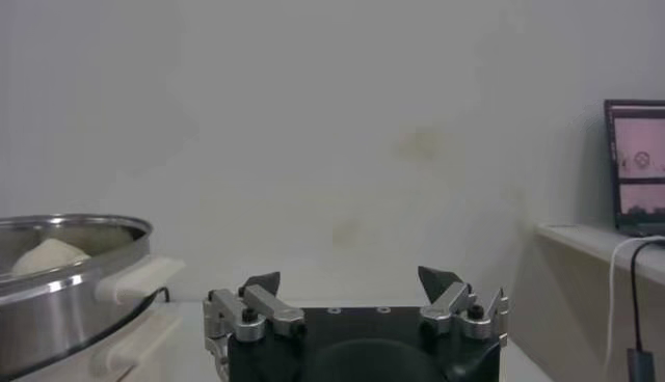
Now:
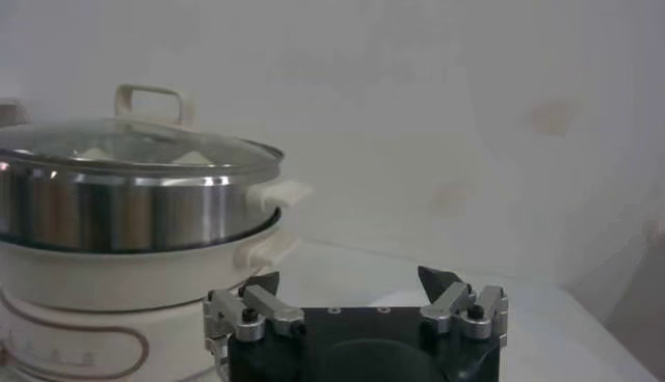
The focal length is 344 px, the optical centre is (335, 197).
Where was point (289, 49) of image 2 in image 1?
[163, 108]
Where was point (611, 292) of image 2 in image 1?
[503, 288]
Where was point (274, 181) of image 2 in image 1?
[136, 265]
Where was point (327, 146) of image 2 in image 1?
[220, 200]
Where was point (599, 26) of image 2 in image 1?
[443, 62]
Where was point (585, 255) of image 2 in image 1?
[476, 261]
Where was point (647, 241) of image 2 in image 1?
[520, 238]
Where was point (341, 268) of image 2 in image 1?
hidden
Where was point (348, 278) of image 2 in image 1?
hidden
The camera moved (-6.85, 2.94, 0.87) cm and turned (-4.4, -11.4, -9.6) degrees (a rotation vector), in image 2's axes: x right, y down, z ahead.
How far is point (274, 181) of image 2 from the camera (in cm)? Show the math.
Match in image 1: (136, 265)
Lens distortion: small
With the camera's turn undone = (136, 265) rotated by (4.4, 11.4, 9.6) degrees = (214, 208)
Parallax in x = 214 - 274 = -60 px
Pixels from centre = 214 - 335 = -121 px
Depth = (focal length * move right - pixels from centre * move ahead) / parallax = (344 * (-6.85) - (-121) * 0.87) / (-60) = (-2356.4 - (-105.27)) / (-60) = -2251.13 / (-60) = 37.5 cm
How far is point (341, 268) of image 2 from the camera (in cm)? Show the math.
Match in image 1: hidden, so can't triangulate
Depth by eye ≈ 63.6 cm
